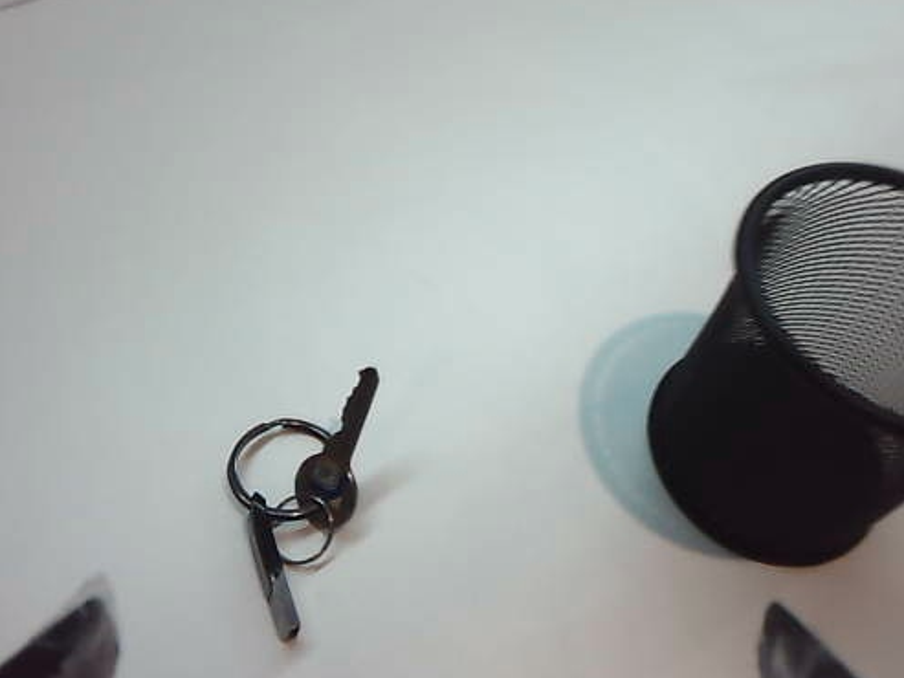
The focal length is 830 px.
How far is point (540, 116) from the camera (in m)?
0.376
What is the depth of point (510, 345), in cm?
30.3
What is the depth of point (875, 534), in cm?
27.8
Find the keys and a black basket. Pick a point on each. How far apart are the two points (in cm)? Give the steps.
Keys: pixel (299, 497), depth: about 25.5 cm
Black basket: pixel (864, 363), depth: about 27.7 cm
Difference in the image plane: about 18.6 cm
Depth difference = 27.7 - 25.5 = 2.2 cm
Total distance = sqrt(difference in the image plane^2 + depth difference^2) = sqrt(18.6^2 + 2.2^2) = 18.7 cm
